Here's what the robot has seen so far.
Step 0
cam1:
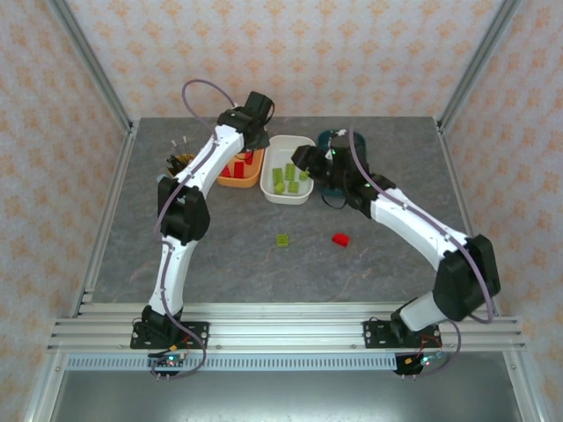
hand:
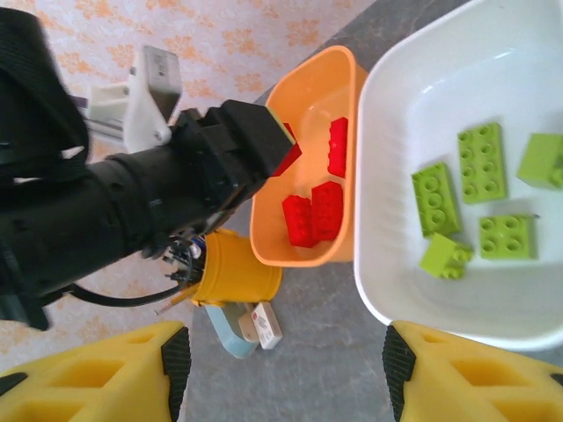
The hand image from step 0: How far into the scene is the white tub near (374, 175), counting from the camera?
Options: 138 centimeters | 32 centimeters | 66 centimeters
32 centimeters
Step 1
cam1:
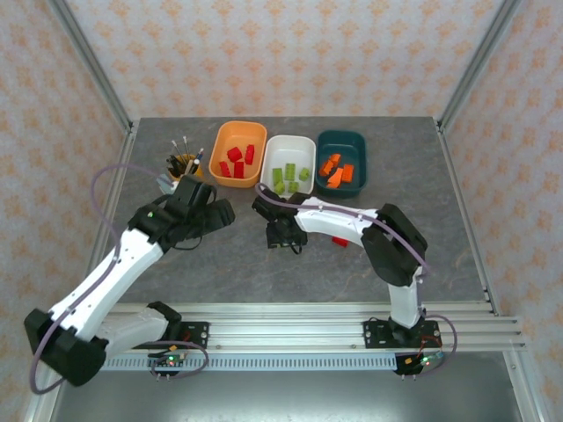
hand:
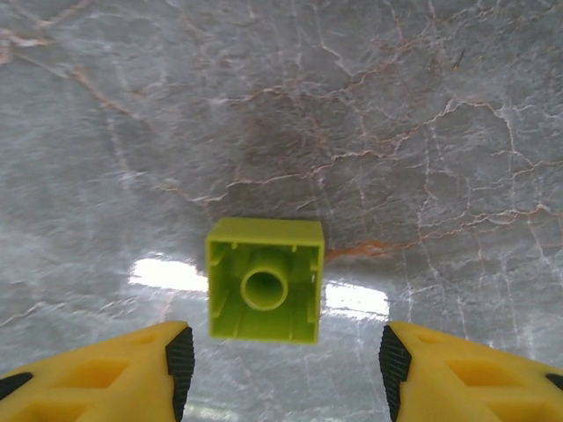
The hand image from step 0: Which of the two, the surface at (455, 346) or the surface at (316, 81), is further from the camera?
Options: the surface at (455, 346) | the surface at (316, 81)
the surface at (316, 81)
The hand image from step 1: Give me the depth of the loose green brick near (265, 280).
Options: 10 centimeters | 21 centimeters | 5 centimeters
10 centimeters
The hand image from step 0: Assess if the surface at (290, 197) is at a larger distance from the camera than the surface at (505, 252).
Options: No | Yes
Yes
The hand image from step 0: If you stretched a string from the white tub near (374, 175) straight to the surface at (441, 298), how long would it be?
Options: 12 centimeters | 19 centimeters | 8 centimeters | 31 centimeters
12 centimeters
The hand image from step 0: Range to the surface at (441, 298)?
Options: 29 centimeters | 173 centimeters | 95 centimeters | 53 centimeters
29 centimeters
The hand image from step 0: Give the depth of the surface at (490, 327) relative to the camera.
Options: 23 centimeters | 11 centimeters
23 centimeters
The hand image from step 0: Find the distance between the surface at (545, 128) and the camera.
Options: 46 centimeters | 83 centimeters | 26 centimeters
26 centimeters
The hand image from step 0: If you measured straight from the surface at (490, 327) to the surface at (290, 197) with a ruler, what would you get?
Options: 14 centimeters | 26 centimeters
26 centimeters
